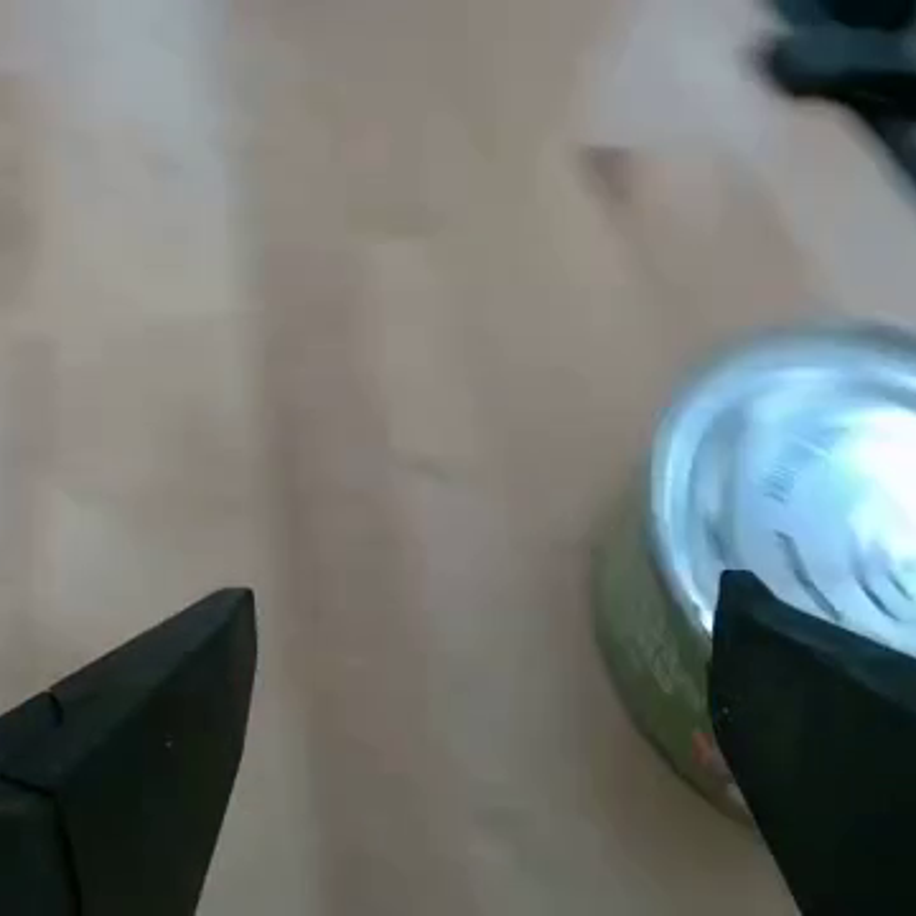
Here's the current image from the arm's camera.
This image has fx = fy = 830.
Prompt: As seen by the hand camera, should the hand move up or down to line up on the lid at (x=871, y=474)?
Response: Up

Prompt: please estimate depth for the lid at (x=871, y=474)
Response: 128 millimetres

Prompt: Which way is the lid at (x=871, y=474) from the gripper, left or right?
Response: Right

